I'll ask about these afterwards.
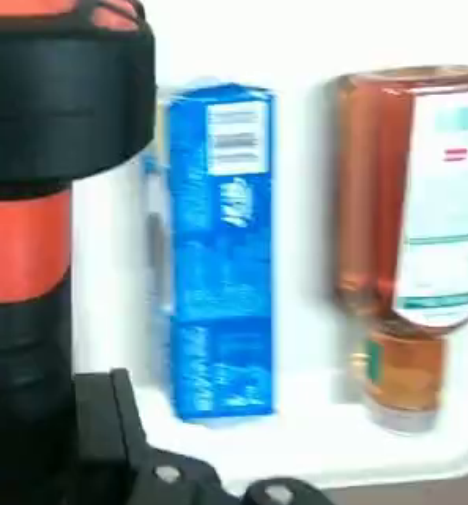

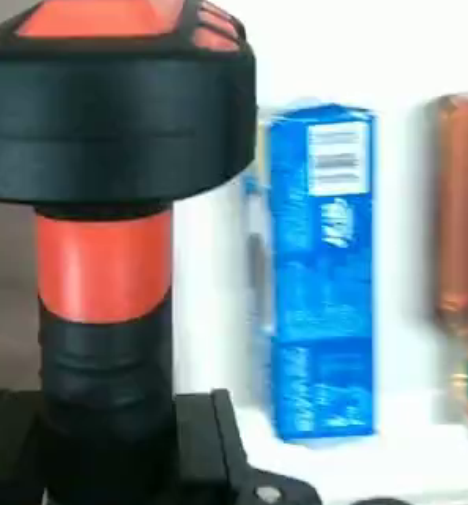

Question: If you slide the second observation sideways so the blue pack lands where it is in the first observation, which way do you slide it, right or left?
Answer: Left.

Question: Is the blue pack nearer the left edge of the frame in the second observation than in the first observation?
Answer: No.

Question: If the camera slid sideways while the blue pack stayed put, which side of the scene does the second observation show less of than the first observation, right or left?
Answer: Right.

